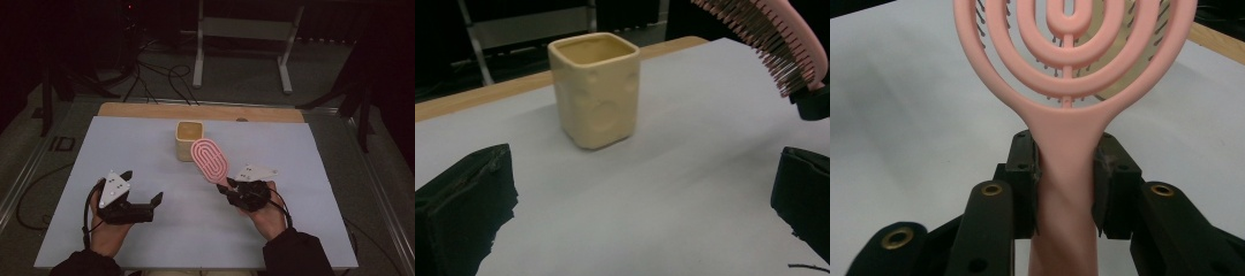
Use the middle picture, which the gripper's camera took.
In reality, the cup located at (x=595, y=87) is 10 cm wide.
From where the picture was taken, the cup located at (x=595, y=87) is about 26 cm away.
